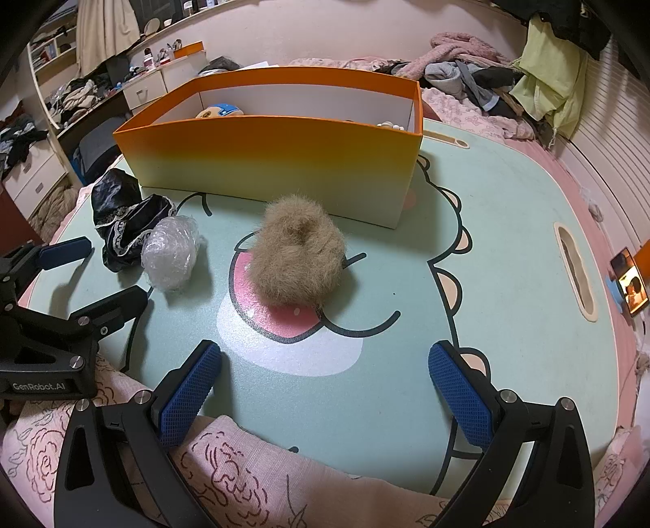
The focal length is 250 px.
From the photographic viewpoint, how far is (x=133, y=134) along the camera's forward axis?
0.124 meters

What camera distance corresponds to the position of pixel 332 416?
0.309 feet

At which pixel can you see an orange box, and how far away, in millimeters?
(268, 163), 130 millimeters

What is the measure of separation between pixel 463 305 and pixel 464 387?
59mm

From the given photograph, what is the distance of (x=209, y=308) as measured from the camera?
0.402 feet

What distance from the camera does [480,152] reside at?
0.676ft

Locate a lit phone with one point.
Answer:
(630, 282)

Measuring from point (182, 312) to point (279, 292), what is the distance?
63mm

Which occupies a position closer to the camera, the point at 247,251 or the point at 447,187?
the point at 247,251

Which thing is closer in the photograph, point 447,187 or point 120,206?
point 120,206

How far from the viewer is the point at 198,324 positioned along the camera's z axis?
0.118 meters

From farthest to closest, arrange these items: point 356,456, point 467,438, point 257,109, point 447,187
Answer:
1. point 257,109
2. point 447,187
3. point 356,456
4. point 467,438

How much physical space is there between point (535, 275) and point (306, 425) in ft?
0.559

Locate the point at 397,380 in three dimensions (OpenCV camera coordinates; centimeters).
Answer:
(3.3, 4.7, 10.1)

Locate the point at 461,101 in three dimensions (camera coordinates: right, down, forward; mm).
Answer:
(469, -585, 603)

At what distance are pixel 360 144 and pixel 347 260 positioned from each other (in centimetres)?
6.1

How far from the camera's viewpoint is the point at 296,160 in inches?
4.89

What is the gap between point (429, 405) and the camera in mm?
93

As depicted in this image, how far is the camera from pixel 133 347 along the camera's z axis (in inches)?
4.29
